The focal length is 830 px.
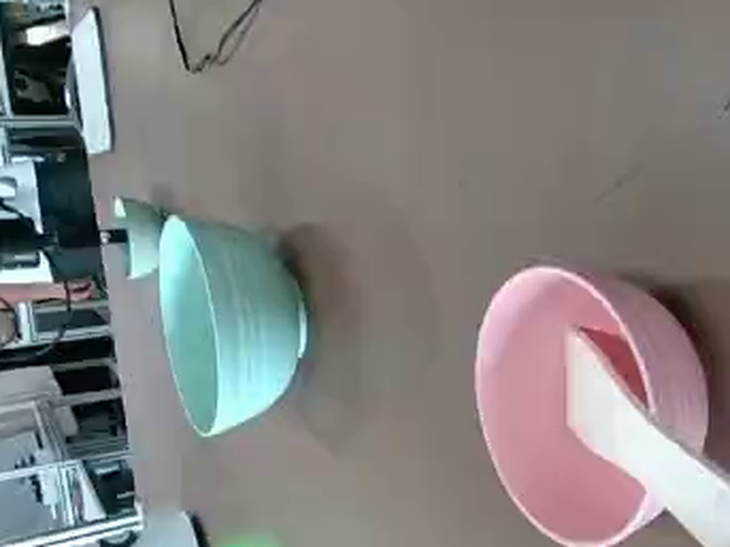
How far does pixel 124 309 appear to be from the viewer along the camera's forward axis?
1685 millimetres

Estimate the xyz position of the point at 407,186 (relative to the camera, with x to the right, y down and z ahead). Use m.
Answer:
(0.029, -0.057, 0.554)

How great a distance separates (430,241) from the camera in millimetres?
535

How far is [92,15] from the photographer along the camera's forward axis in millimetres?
1527

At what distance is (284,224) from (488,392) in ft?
1.394

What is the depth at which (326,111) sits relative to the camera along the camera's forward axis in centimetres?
66.4

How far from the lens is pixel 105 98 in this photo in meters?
1.519

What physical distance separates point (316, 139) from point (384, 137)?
12.1 centimetres

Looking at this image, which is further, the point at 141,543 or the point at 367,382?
the point at 141,543

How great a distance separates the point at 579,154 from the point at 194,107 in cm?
70.7

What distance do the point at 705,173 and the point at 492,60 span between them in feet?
0.526

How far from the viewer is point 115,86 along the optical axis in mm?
1441

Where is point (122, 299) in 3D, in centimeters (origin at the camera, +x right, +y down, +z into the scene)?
(-47.5, 5.4, 166.3)

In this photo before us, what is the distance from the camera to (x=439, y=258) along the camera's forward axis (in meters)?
0.526

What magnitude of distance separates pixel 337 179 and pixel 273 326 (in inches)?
5.30

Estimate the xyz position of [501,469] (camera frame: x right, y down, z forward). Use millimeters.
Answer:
(65, 93, 380)

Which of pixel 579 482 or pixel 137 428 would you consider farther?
pixel 137 428

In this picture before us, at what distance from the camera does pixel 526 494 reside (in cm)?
37.0

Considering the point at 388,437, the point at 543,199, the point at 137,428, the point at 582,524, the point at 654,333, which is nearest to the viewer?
the point at 654,333

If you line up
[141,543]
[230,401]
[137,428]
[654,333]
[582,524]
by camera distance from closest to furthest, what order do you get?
[654,333]
[582,524]
[230,401]
[141,543]
[137,428]

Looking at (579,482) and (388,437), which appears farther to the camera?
(388,437)

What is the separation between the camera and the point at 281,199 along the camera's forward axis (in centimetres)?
77.9

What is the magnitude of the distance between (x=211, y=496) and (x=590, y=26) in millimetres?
996
